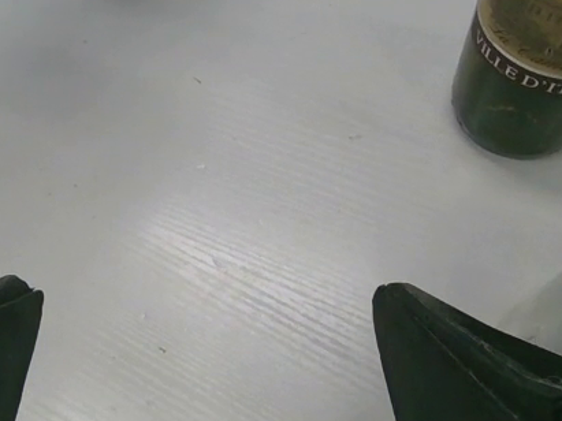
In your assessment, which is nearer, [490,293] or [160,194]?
[490,293]

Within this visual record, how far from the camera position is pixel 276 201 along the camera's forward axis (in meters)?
0.342

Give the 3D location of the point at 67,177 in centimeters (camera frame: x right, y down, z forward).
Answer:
(-13.5, -2.1, 36.2)

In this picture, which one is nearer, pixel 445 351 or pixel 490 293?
pixel 445 351

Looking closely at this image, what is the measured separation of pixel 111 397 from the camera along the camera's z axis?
1.024ft

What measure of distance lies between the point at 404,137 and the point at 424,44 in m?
0.063

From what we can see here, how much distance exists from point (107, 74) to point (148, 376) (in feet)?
0.656

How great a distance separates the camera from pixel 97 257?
0.341 meters

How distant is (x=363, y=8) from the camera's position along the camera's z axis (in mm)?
381

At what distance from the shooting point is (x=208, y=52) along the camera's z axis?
1.255ft

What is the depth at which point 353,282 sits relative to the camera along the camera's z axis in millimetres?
322

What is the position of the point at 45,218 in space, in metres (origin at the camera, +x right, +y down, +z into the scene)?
(-0.147, 0.005, 0.353)

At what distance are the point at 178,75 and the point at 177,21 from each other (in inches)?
1.70

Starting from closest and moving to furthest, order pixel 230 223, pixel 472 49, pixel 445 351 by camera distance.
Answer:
pixel 445 351 → pixel 472 49 → pixel 230 223

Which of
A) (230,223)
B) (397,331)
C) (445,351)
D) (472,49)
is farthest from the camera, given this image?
(230,223)

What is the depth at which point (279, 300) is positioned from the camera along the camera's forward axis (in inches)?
12.70

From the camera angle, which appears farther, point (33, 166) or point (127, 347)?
point (33, 166)

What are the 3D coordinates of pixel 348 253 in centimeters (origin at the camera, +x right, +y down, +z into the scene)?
(3.6, 2.4, 32.8)

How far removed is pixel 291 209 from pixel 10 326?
0.748ft

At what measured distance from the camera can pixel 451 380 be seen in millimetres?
109

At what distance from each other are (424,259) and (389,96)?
0.329ft

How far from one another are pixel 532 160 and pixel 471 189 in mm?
36

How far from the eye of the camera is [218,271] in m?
0.331
